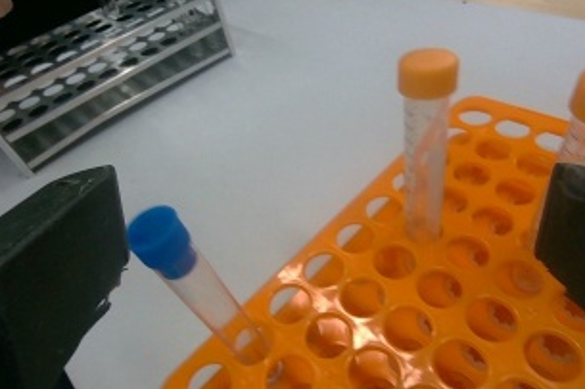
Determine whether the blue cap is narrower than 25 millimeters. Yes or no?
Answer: yes
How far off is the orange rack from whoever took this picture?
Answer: 165 millimeters
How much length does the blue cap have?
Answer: 21 millimeters
